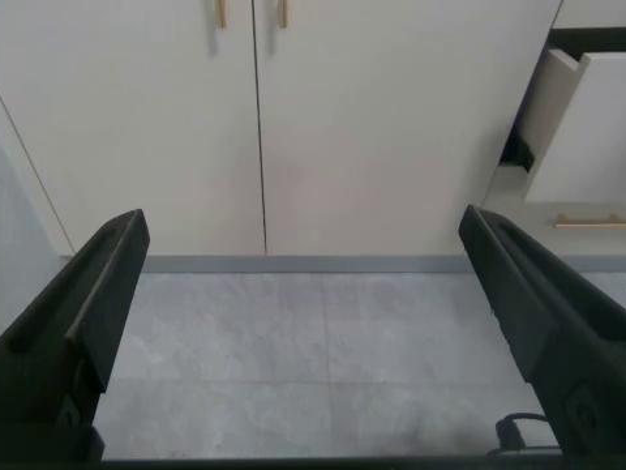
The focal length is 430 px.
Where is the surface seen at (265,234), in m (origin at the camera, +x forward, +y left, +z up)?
(0.869, 0.101, 0.001)

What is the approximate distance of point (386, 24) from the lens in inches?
23.58

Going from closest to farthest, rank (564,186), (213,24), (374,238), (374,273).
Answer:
1. (213,24)
2. (564,186)
3. (374,238)
4. (374,273)

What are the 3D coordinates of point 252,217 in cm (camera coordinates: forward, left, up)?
(83.5, 12.3, 3.5)

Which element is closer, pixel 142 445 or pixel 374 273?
pixel 142 445

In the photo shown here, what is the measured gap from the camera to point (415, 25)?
0.604 meters

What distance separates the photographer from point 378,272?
3.428 feet

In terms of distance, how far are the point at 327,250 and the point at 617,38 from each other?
573 millimetres

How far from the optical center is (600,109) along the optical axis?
0.616 meters

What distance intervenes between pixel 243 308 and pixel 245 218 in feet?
0.761

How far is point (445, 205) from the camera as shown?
2.747ft

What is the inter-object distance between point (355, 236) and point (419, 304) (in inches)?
9.14

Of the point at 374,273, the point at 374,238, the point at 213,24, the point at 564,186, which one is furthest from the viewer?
the point at 374,273

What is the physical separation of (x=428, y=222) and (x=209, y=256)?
1.590 ft

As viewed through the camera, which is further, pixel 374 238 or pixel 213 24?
pixel 374 238

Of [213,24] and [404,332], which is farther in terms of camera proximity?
[404,332]

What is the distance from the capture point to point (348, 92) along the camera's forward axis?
664 mm

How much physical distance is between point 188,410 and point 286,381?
0.629 feet

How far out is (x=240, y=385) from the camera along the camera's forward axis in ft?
2.662

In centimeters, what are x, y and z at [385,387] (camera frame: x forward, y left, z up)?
(82.5, -13.5, -29.1)

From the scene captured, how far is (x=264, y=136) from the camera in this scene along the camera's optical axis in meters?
0.709

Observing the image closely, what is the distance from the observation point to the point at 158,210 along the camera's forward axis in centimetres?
80.7

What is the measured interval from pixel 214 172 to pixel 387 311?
48.8 cm
